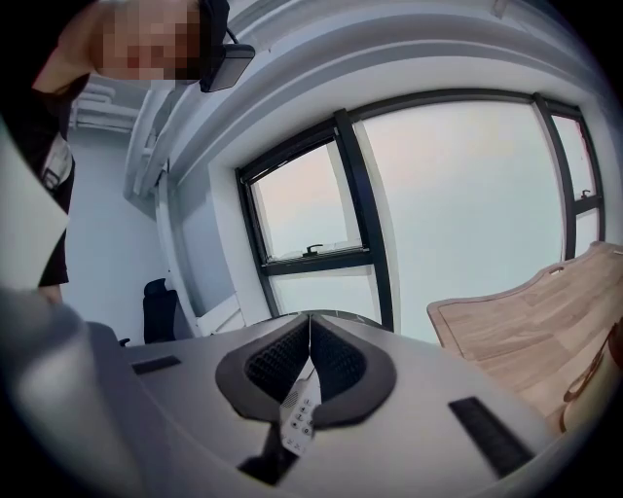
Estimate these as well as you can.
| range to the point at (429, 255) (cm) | 73.1 |
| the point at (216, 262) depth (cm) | 100.6 |
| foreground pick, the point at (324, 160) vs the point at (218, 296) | point at (324, 160) |
